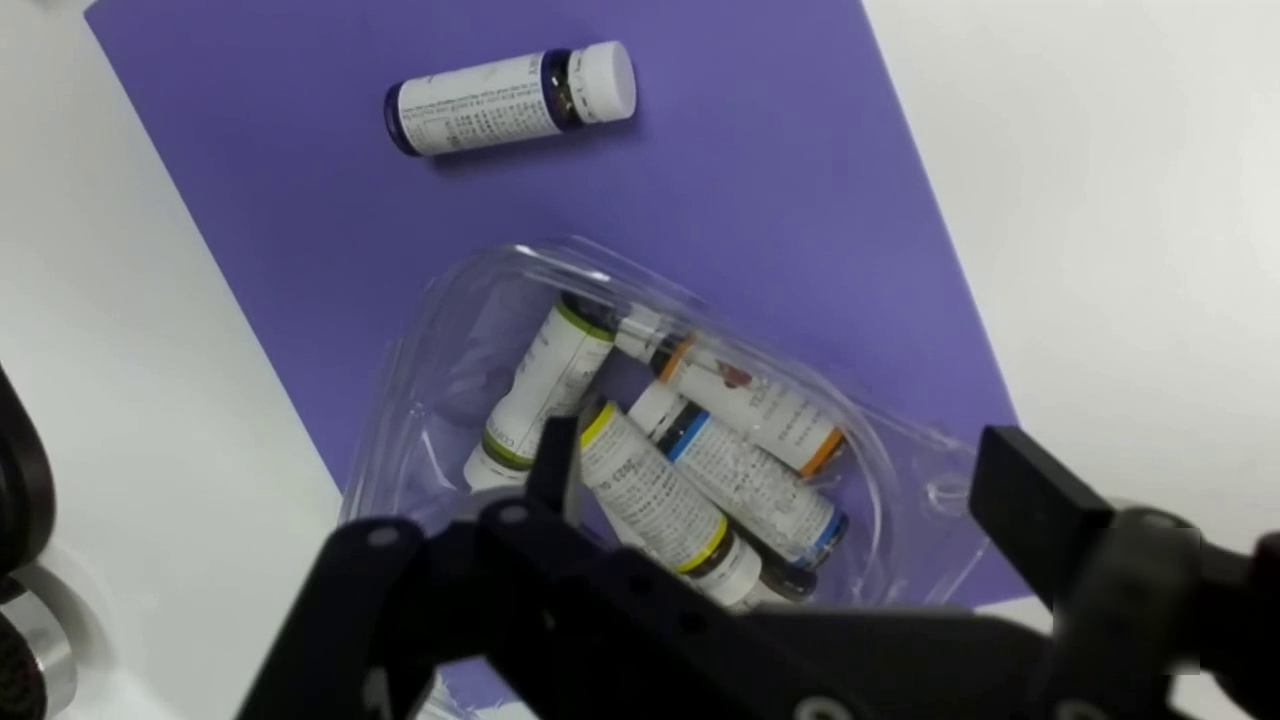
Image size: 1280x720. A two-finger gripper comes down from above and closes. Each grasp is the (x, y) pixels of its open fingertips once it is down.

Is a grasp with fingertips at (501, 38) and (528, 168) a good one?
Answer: Yes

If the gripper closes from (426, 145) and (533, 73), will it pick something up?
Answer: No

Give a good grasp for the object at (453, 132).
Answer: [[507, 27], [533, 175]]

